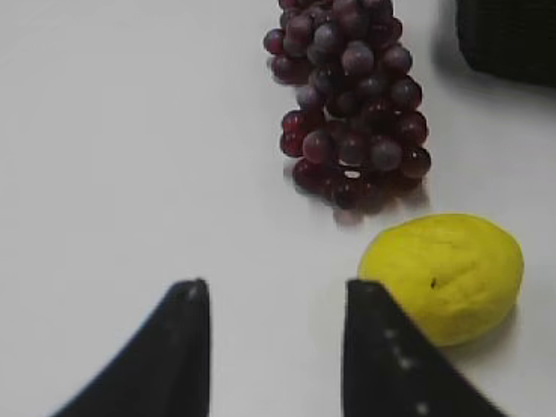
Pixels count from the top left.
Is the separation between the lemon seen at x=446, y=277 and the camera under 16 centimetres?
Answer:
no
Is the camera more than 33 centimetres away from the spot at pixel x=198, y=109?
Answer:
yes
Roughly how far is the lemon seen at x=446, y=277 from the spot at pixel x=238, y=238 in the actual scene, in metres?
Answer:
approximately 0.123 metres
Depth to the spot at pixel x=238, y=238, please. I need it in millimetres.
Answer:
approximately 408 millimetres
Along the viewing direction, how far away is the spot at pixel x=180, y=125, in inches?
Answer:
approximately 18.2 inches
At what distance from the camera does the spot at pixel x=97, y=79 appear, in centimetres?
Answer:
approximately 48.9 centimetres
